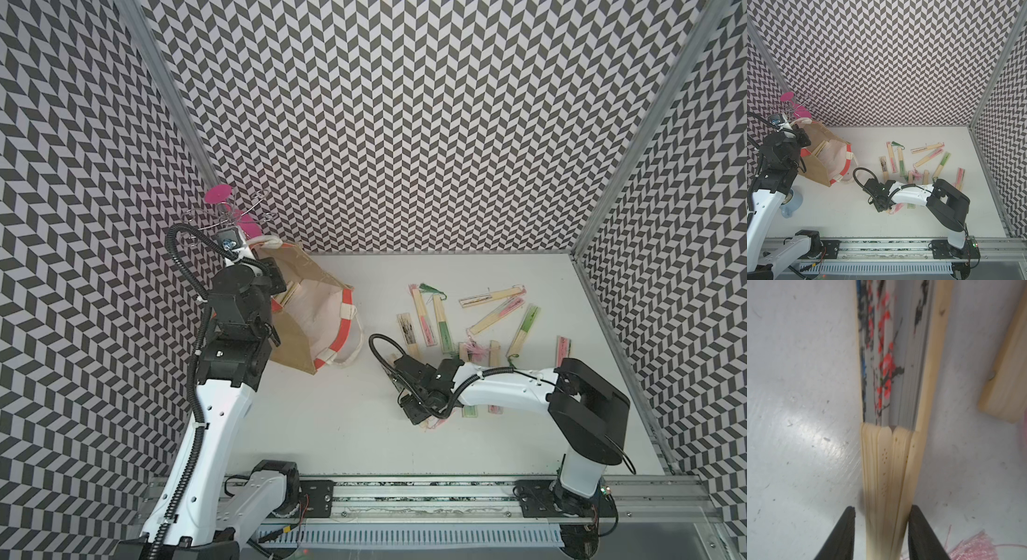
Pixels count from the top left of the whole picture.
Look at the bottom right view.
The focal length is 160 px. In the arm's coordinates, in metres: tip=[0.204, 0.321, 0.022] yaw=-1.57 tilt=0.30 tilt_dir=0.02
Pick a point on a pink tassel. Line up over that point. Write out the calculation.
Pink tassel: at (977, 549)
Going straight down, the gripper lands at: (866, 512)
Offset right in the picture: about 0.076 m
Offset up in the picture: about -0.031 m
Picture right, in the arm's axes = (cos(yaw), sin(yaw)) = (cos(-1.57), sin(-1.57)) = (0.001, -1.000)
Picture up, in the arm's axes = (-sin(yaw), cos(yaw)) = (1.000, 0.001)
Move = offset right * picture right + offset up * picture up = 0.076 * (0.001, -1.000) + (-0.031) * (1.000, 0.001) = (-0.031, -0.076) m
New position = tip + move = (0.204, 0.321) + (-0.031, -0.076) = (0.173, 0.245) m
Length of the move = sqrt((-0.031)^2 + (-0.076)^2) = 0.082 m
Lined up before moving (within 0.02 m)? 0.082 >= 0.02, so no
